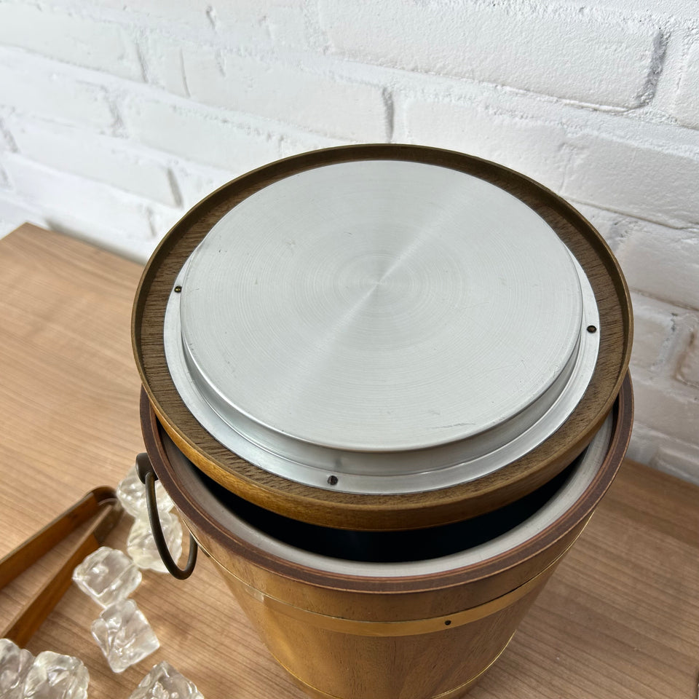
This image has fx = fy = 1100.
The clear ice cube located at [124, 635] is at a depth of 57 centimetres.
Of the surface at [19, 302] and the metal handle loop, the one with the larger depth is the surface at [19, 302].
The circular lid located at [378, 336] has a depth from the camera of 43 centimetres.
